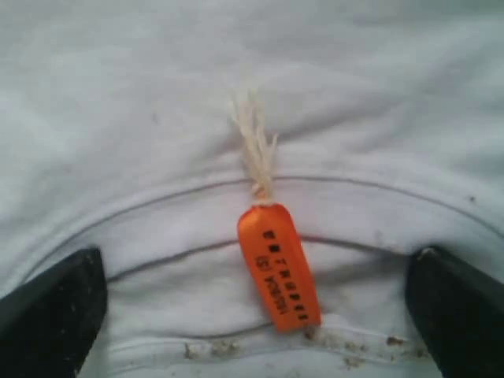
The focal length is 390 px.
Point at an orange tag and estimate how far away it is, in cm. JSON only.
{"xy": [279, 268], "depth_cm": 10.2}
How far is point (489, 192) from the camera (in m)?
0.113
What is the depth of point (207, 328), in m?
0.120
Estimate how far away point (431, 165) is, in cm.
11.1
